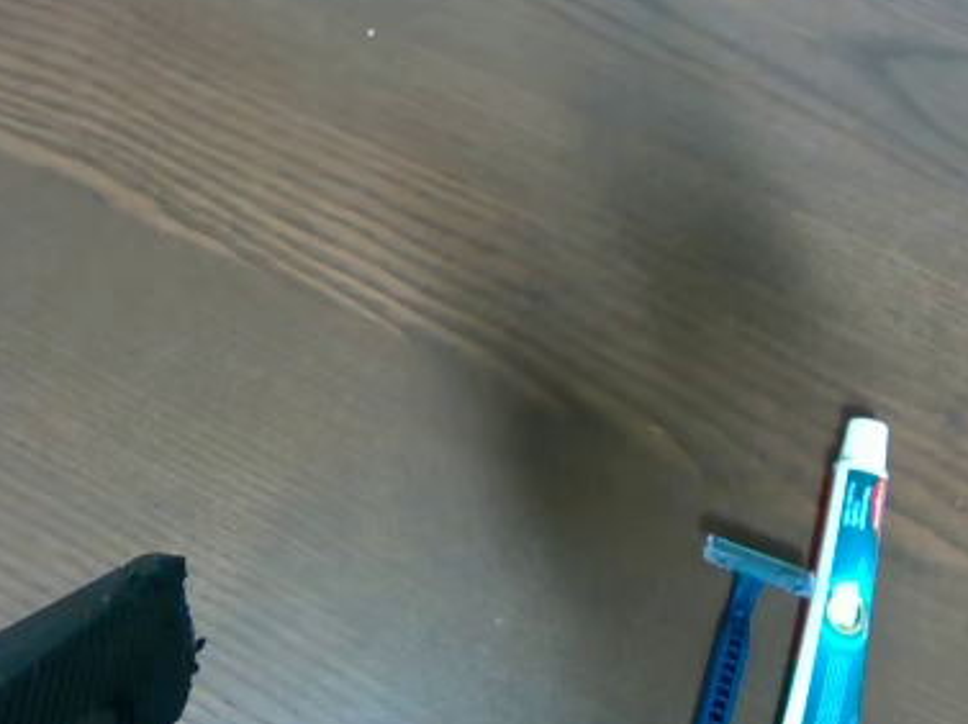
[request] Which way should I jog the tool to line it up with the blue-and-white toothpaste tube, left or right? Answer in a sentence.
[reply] Relative to my fingers, the blue-and-white toothpaste tube is on my right.
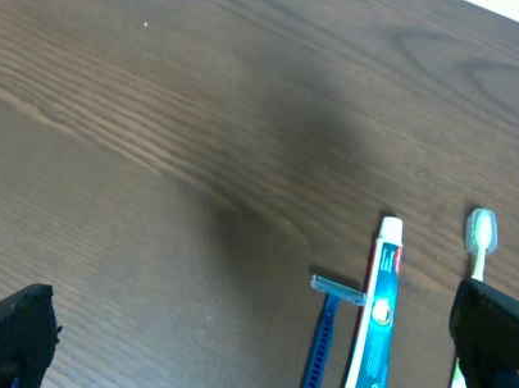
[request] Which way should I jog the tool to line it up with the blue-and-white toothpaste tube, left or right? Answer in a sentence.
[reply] Relative to my fingers, the blue-and-white toothpaste tube is on my right.
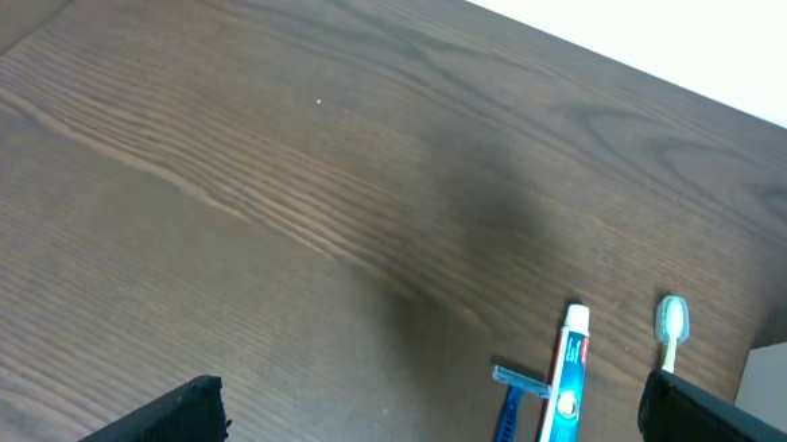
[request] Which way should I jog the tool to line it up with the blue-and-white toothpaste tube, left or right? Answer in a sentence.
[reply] Relative to my fingers, the blue-and-white toothpaste tube is on my right.
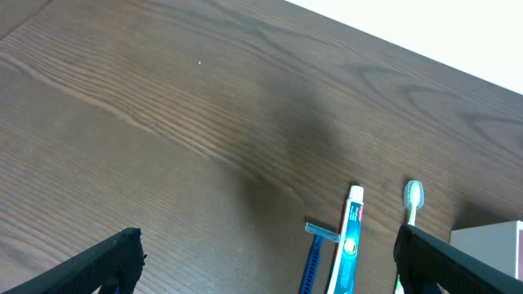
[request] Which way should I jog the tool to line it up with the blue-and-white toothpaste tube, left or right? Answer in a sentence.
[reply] Relative to my fingers, the blue-and-white toothpaste tube is on my right.
